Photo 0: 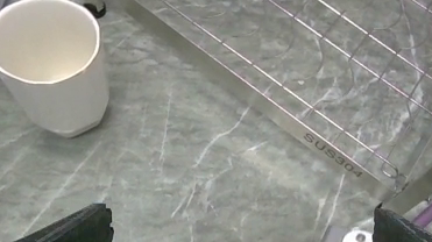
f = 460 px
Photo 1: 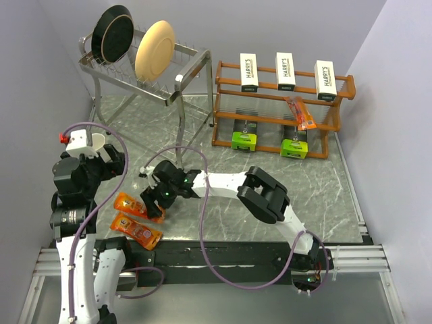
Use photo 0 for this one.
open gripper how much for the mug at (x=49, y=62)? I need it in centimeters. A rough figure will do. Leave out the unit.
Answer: 8
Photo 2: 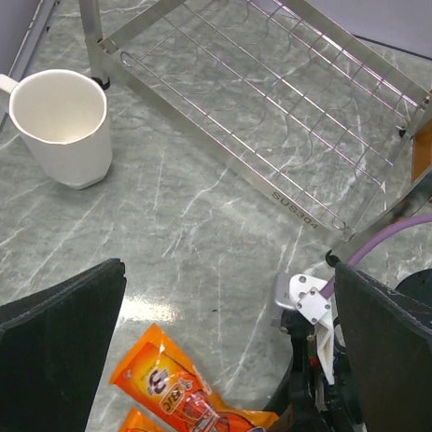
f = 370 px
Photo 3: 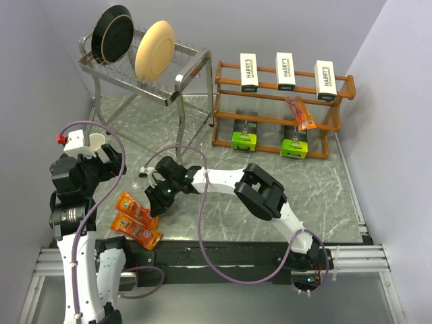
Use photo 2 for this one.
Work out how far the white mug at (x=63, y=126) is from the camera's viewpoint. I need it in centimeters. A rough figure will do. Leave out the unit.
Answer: 38
